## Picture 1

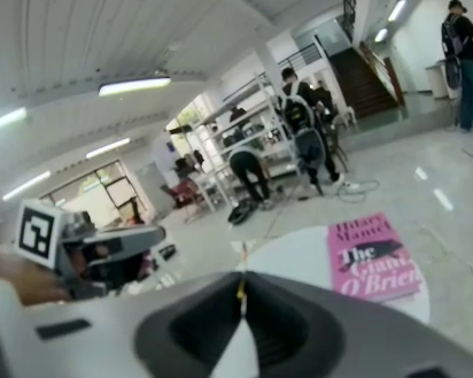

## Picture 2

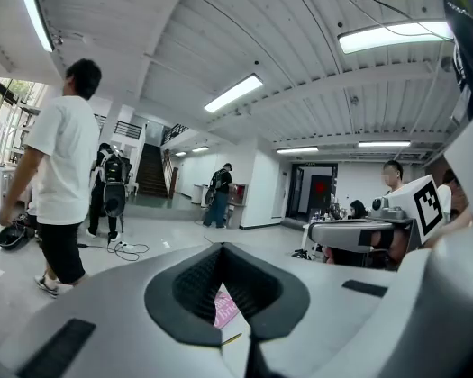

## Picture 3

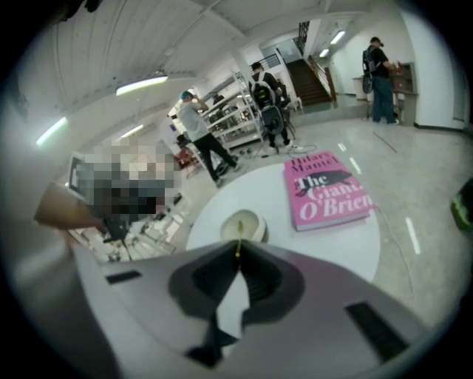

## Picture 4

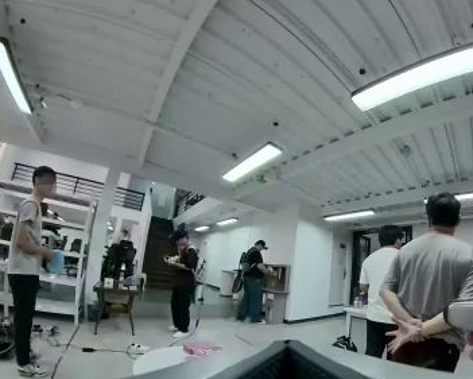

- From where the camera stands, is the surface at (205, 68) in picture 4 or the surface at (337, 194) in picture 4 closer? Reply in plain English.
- the surface at (205, 68) in picture 4
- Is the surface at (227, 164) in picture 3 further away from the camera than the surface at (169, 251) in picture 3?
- yes
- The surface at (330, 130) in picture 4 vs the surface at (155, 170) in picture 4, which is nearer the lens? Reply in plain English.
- The surface at (330, 130) in picture 4 is closer.
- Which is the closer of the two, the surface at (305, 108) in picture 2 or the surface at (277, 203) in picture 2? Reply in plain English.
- The surface at (305, 108) in picture 2 sits closer.
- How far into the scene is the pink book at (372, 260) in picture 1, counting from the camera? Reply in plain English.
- Around 0.28 m.
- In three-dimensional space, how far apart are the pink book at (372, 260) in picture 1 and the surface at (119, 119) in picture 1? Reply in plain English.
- About 4.98 m, straight-line.
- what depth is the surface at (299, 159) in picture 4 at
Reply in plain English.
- 3.04 m, roughly.
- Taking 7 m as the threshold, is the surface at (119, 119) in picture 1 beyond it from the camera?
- no
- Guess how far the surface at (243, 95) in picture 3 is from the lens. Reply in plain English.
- Its depth is about 2.17 m.
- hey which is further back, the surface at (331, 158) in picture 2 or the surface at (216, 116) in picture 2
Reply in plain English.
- The more distant is the surface at (331, 158) in picture 2.
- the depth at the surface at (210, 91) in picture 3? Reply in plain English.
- 2.35 m from the camera.
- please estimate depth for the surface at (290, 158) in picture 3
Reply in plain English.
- Maybe 1.67 m.
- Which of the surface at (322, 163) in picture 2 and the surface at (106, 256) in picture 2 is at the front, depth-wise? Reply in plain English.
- The surface at (106, 256) in picture 2 is in front.
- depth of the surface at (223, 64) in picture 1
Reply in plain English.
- Somewhere near 3.33 m.
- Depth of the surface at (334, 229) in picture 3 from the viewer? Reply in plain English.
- Somewhere near 0.17 m.
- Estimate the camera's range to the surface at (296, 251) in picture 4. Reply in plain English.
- Somewhere near 4.17 m.
